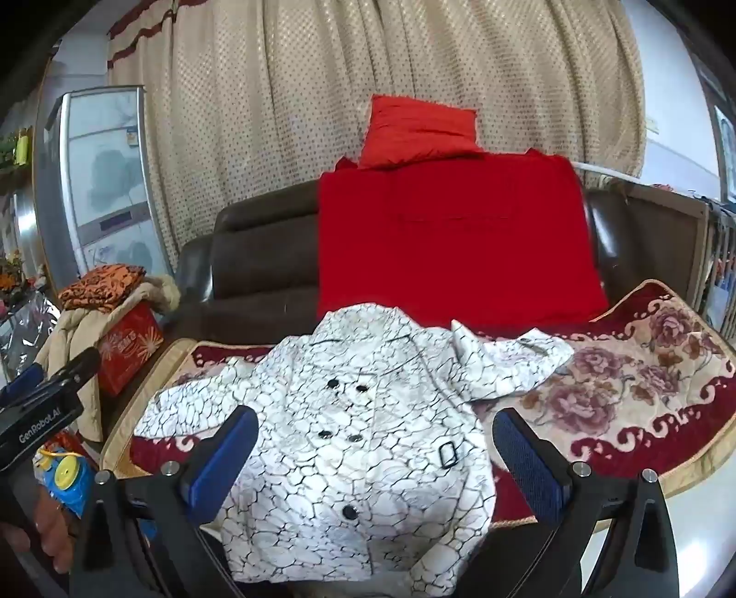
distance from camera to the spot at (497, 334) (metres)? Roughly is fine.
0.64m

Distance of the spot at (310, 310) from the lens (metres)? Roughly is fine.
0.79m

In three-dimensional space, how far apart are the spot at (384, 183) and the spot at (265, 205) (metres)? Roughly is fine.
0.42m

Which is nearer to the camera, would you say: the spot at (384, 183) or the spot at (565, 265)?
The spot at (565, 265)

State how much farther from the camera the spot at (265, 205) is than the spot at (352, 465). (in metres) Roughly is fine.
0.51m

